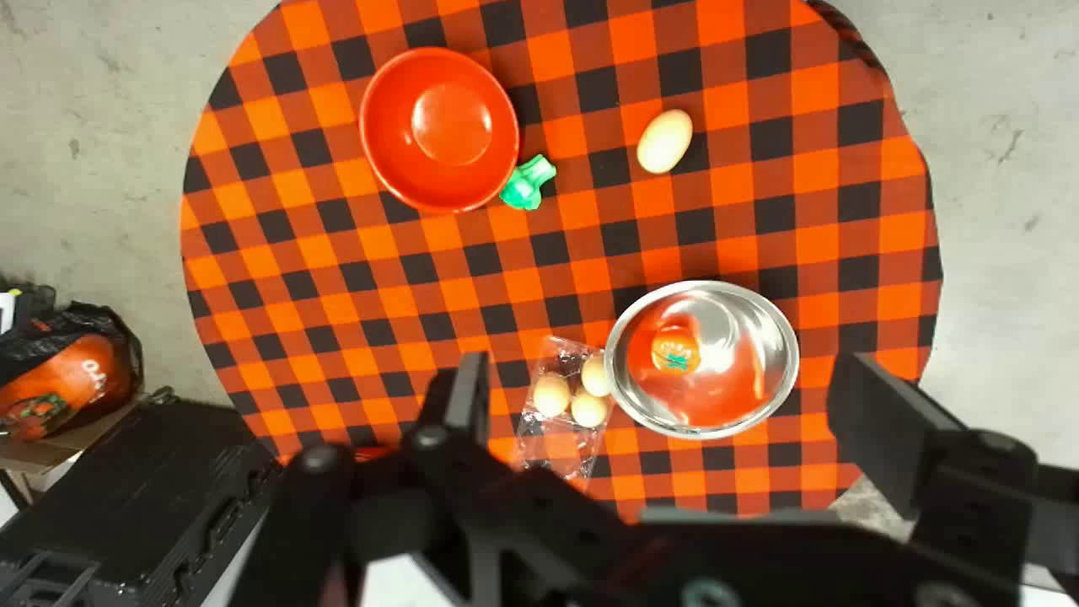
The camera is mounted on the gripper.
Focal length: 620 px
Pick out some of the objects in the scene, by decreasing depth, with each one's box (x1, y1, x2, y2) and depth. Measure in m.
1. black plastic bag: [0, 303, 142, 440], 1.629 m
2. black plastic case: [0, 391, 281, 607], 1.465 m
3. clear plastic egg carton: [516, 336, 614, 489], 0.764 m
4. brown egg: [532, 374, 570, 418], 0.722 m
5. brown egg: [571, 390, 608, 428], 0.721 m
6. brown egg: [580, 352, 610, 397], 0.699 m
7. silver metal bowl: [604, 281, 799, 440], 0.681 m
8. red bowl: [359, 47, 519, 212], 0.658 m

